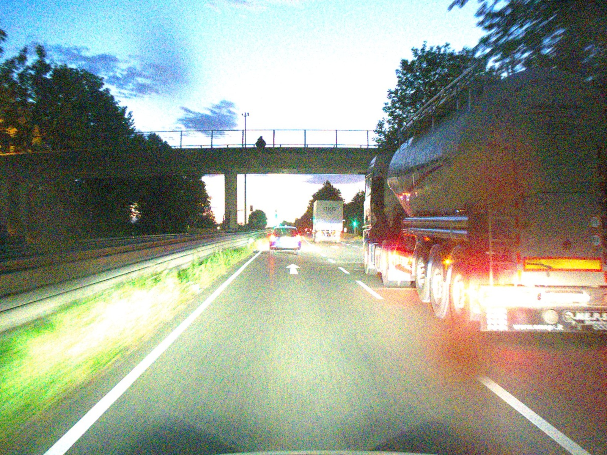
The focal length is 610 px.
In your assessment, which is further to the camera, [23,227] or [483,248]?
[23,227]

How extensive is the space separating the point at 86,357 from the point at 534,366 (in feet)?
15.5

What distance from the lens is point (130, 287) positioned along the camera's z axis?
8.30m

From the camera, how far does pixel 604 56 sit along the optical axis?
22.9 ft

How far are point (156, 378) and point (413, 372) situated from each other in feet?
8.51

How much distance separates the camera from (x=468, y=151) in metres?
8.84

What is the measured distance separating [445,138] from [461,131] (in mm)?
965

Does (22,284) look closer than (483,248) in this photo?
Yes

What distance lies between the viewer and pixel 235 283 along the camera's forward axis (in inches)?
604

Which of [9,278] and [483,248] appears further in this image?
[483,248]

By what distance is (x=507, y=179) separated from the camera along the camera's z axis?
8643 millimetres

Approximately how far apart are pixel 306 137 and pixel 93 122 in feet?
88.8

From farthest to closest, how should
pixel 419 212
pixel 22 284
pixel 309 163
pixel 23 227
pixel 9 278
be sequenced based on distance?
pixel 23 227
pixel 309 163
pixel 419 212
pixel 22 284
pixel 9 278

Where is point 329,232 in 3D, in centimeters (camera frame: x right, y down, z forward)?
(245, 42, 5845)

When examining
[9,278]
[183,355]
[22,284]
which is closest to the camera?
[9,278]

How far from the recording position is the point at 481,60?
8446 millimetres

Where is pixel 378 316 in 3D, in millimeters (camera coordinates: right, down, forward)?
(1249, 1415, 10189)

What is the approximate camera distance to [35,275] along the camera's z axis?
6099mm

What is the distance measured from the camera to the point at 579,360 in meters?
7.16

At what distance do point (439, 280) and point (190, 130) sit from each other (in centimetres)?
2740

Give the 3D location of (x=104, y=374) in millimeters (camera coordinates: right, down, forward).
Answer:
(-1959, 1386, 6050)

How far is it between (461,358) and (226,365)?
271 cm

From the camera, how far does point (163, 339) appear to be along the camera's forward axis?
26.2 feet
